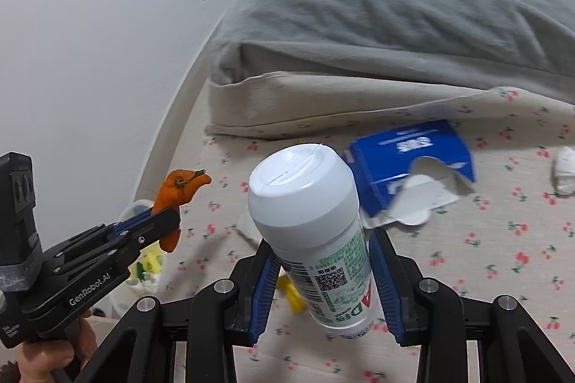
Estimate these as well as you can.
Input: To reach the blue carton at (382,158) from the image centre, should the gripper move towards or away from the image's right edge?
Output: towards
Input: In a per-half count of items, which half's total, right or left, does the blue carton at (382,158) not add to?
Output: left
